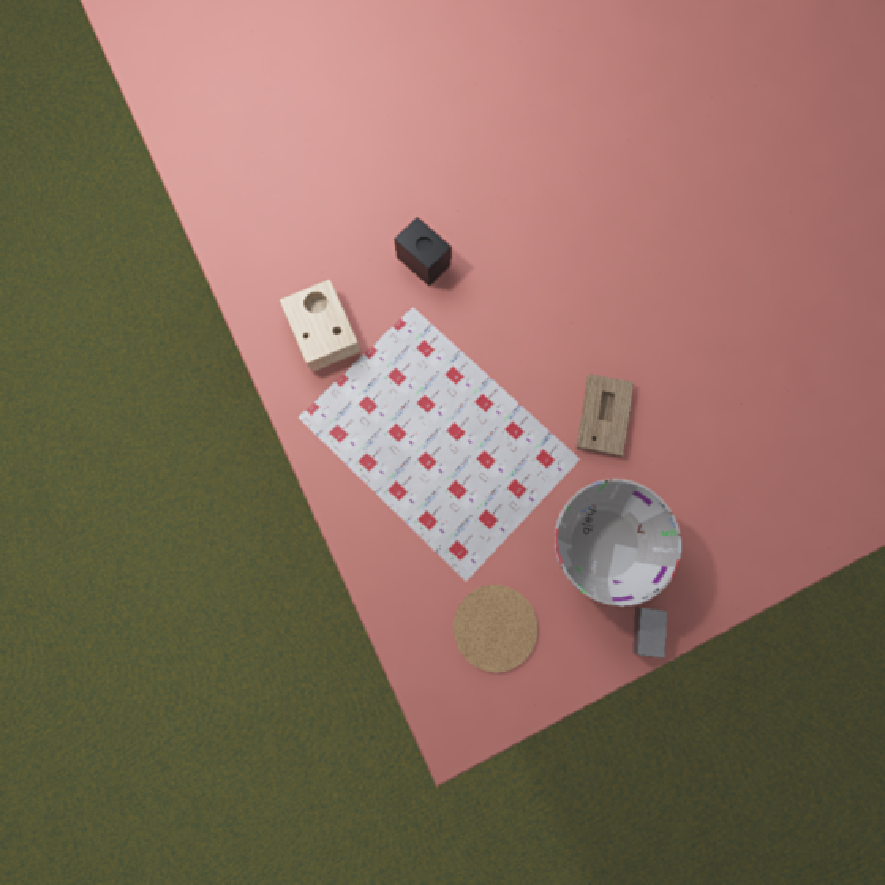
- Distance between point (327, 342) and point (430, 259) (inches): 6.6 inches
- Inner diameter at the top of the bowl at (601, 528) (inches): 5.4 inches
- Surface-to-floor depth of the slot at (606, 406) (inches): 0.4 inches
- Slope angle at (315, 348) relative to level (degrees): 1 deg
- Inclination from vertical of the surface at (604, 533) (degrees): 90 deg
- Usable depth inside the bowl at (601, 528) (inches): 2.4 inches
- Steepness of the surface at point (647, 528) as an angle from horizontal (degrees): 54 deg
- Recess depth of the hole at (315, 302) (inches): 0.8 inches
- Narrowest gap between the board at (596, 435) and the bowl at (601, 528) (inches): 2.1 inches
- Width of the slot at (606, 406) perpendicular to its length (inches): 0.7 inches
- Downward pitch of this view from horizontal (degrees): 78 deg
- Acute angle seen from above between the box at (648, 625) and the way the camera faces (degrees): 7 deg
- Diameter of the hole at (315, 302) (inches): 1.2 inches
